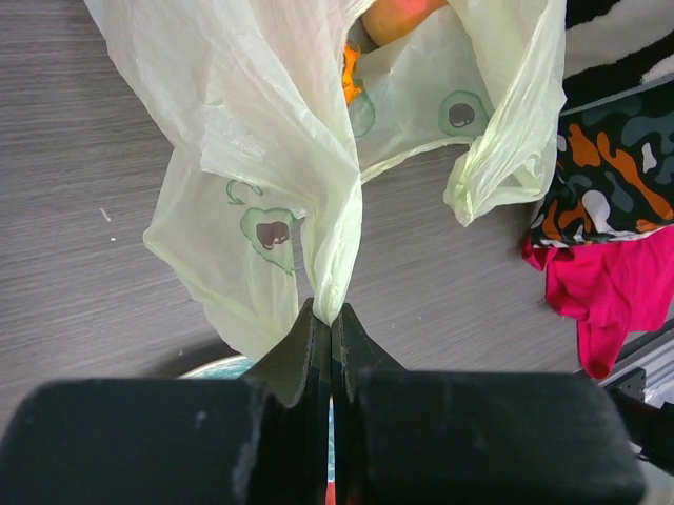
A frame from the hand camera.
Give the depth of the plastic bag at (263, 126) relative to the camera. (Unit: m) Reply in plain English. Seen from the camera, the plastic bag at (263, 126) lies at a depth of 0.148 m.
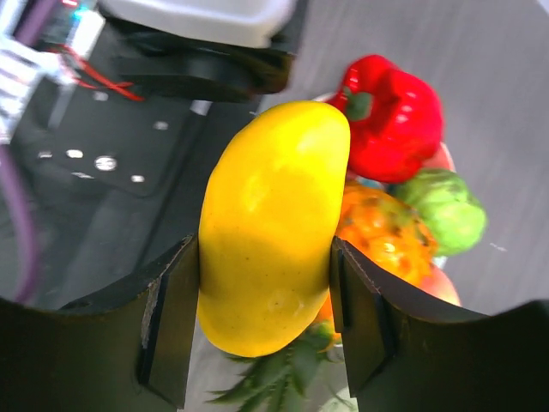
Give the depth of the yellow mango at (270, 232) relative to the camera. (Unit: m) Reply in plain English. Seen from the camera, the yellow mango at (270, 232) lies at a depth of 0.122 m.
